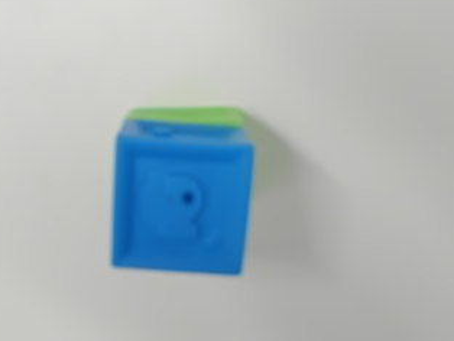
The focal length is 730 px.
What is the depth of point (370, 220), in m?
0.396
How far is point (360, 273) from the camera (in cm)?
40.5
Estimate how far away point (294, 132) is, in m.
0.381
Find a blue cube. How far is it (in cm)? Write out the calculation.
Pixel: (184, 175)
Edge pixels: (117, 188), (249, 197)
Span in the image = √((249 - 117)² + (197 - 188)²) = 132 px
Actual span ≈ 5.2 cm
Depth = focal length × actual span / span in the image = 730 × 5.2 / 132 = 28.8 cm
